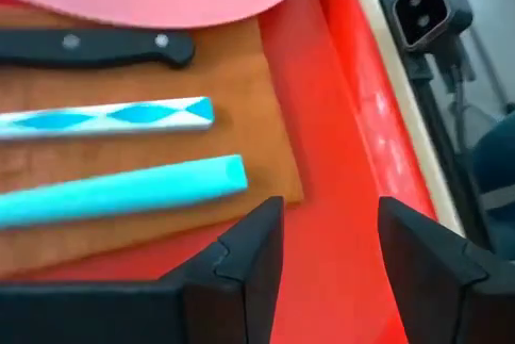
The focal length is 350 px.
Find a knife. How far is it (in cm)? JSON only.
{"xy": [27, 47], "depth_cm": 15.0}
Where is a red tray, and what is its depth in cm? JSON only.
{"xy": [336, 308], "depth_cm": 18.3}
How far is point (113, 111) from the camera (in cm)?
15.7
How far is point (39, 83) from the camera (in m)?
0.154
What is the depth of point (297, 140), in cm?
20.9
